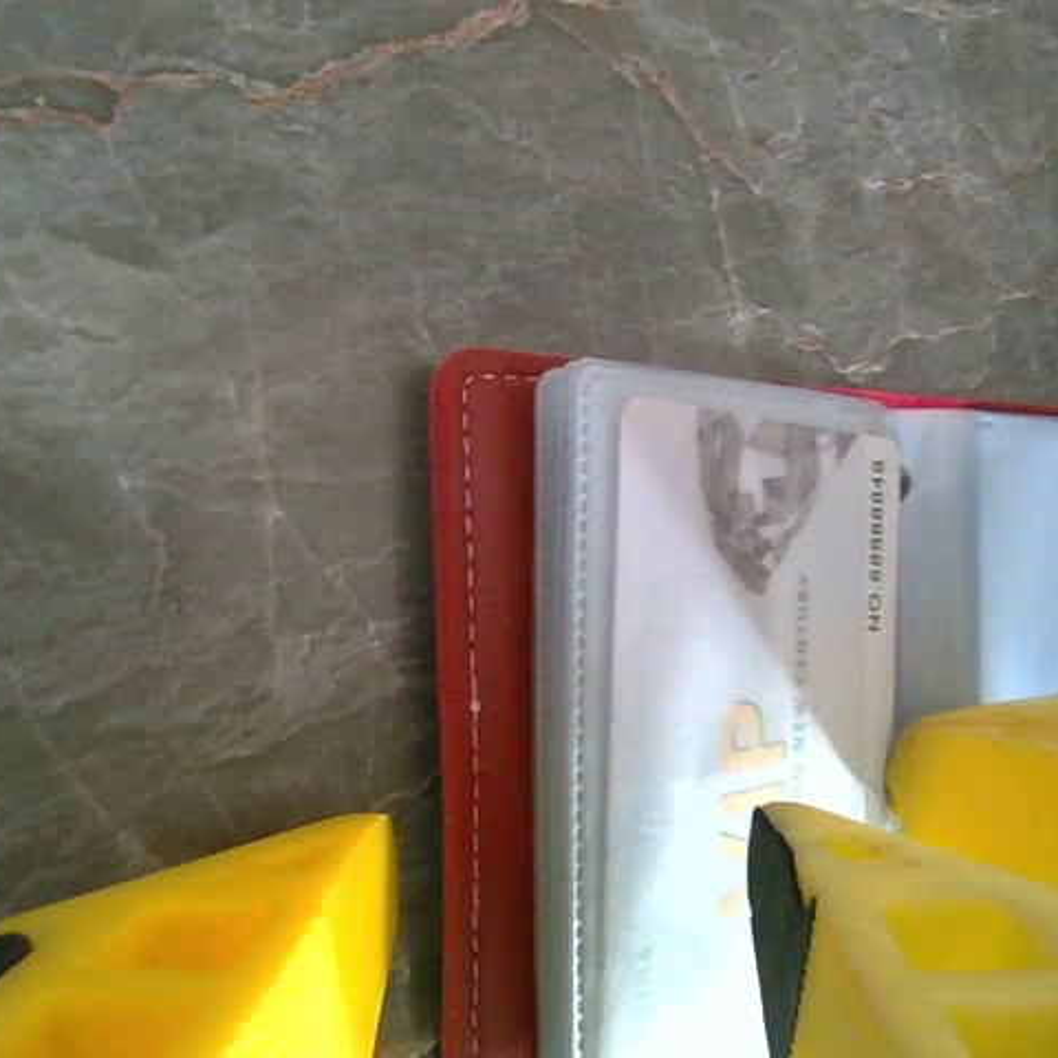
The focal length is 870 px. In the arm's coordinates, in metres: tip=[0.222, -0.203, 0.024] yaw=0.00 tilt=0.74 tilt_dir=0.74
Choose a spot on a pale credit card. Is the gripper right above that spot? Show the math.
Pale credit card: pixel (735, 662)
Spot straight below the gripper: (545, 839)
Offset right in the image ≈ 0.026 m
Offset up in the image ≈ 0.018 m
Image right, in the arm's axes = (cos(yaw), sin(yaw)) = (cos(0.00), sin(0.00)) = (1.000, 0.000)
Image up, in the arm's axes = (-sin(yaw), cos(yaw)) = (0.000, 1.000)
Move = offset right × image right + offset up × image up = 0.026 × (1.000, 0.000) + 0.018 × (0.000, 1.000) = (0.026, 0.018) m
Target = tip + move = (0.222, -0.203) + (0.026, 0.018) = (0.248, -0.185) m
Length of the move = √(0.026² + 0.018²) = 0.032 m
Lined up (within 0.02 m)? 0.032 ≥ 0.02, so no
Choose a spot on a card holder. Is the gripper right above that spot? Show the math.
Card holder: pixel (481, 728)
Spot straight below the gripper: (545, 839)
Offset right in the image ≈ -0.005 m
Offset up in the image ≈ 0.012 m
Image right, in the arm's axes = (cos(yaw), sin(yaw)) = (cos(0.00), sin(0.00)) = (1.000, 0.000)
Image up, in the arm's axes = (-sin(yaw), cos(yaw)) = (0.000, 1.000)
Move = offset right × image right + offset up × image up = -0.005 × (1.000, 0.000) + 0.012 × (0.000, 1.000) = (-0.005, 0.012) m
Target = tip + move = (0.222, -0.203) + (-0.005, 0.012) = (0.217, -0.191) m
Length of the move = √((-0.005)² + 0.012²) = 0.013 m
Lined up (within 0.02 m)? 0.013 < 0.02, so yes
